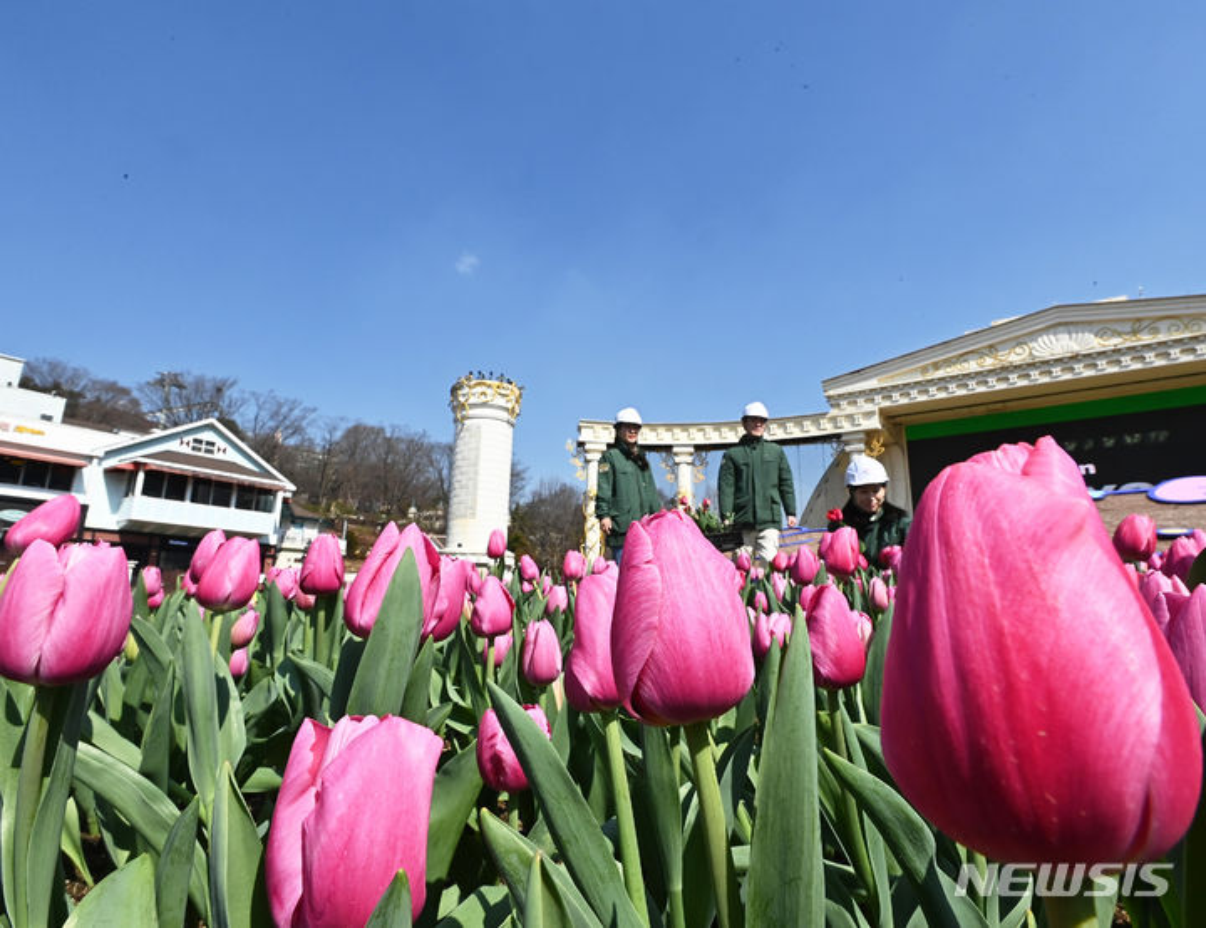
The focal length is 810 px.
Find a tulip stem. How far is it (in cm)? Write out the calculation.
Position in the image: (850, 804)
Edges: (829, 692), (873, 903)
Apparent size = √((873 − 829)² + (903 − 692)²) = 216 px
Physical size ≈ 13.4 cm
Distance = focal length × physical size ÷ apparent size = 810 × 13.4 ÷ 216 = 50.2 cm
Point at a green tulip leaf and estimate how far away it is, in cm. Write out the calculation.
Position in the image: (201, 711)
Edges: (195, 622), (206, 809)
Apparent size = √((206 − 195)² + (809 − 622)²) = 187 px
Physical size ≈ 12.7 cm
Distance = focal length × physical size ÷ apparent size = 810 × 12.7 ÷ 187 = 55.0 cm
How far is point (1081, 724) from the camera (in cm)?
30.9
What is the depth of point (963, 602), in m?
0.317
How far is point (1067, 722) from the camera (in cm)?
30.9
